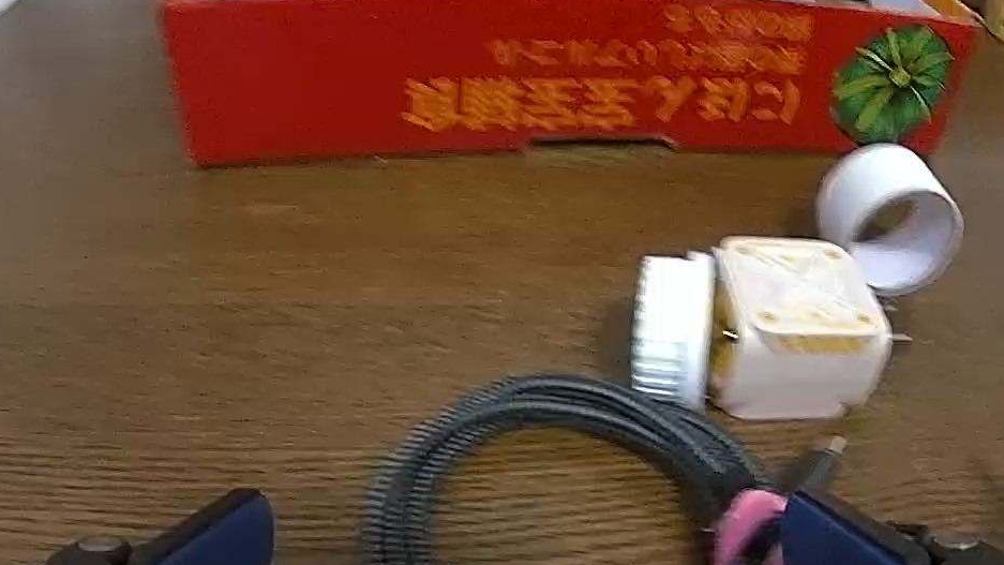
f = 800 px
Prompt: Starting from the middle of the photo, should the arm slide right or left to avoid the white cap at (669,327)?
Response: left

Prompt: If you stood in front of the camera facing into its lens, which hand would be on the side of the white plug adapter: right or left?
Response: left

